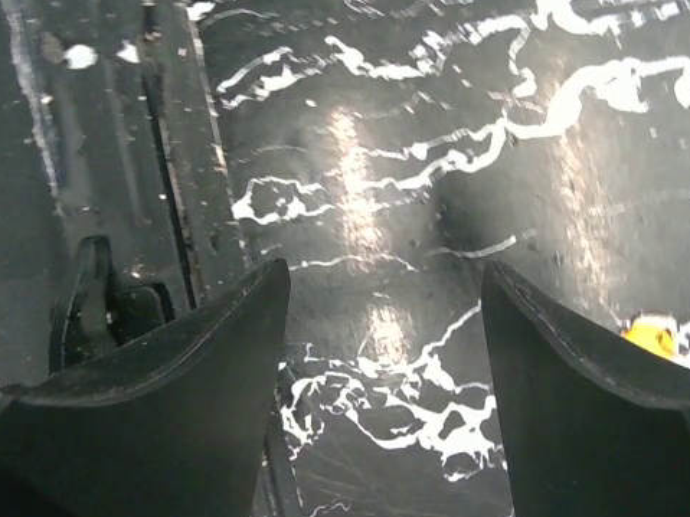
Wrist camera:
(1) False or true: from the camera, it is false that the yellow key seen at (651, 337) is left of the metal rail seen at (143, 136)?
(a) true
(b) false
Solution: (a)
(2) If the yellow key seen at (651, 337) drifted to the right in the image and the metal rail seen at (143, 136) didn't move, would the two get closer horizontally?
(a) no
(b) yes
Solution: (a)
(3) If you spun the picture half a turn, which of the yellow key seen at (651, 337) or the metal rail seen at (143, 136) would sit lower in the frame?
(a) the metal rail
(b) the yellow key
Solution: (a)
